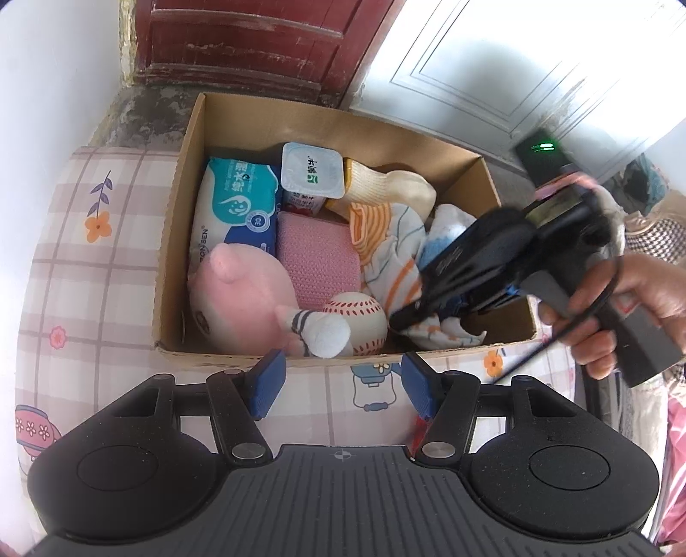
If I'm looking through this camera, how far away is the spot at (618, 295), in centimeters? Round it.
approximately 15 cm

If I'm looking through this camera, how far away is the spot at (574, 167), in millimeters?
approximately 160 mm

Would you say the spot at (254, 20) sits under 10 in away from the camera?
no

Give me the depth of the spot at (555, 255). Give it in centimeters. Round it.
approximately 17 cm

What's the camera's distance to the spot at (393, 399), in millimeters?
approximately 306 mm

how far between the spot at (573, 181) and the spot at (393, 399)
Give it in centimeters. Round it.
approximately 25 cm

